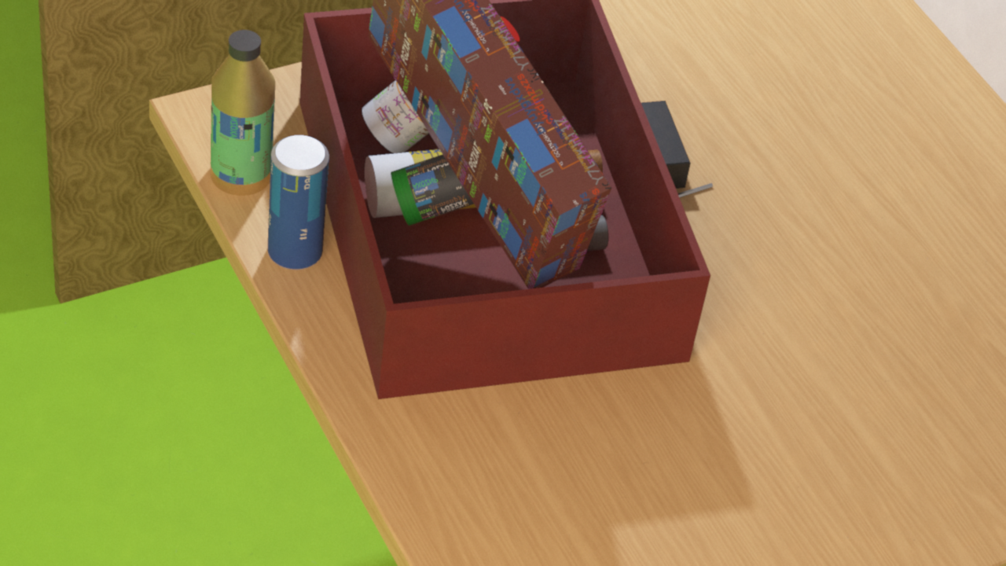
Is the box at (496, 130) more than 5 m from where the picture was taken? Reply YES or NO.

NO

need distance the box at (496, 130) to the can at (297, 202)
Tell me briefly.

Around 0.24 m.

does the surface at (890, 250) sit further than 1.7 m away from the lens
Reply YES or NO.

YES

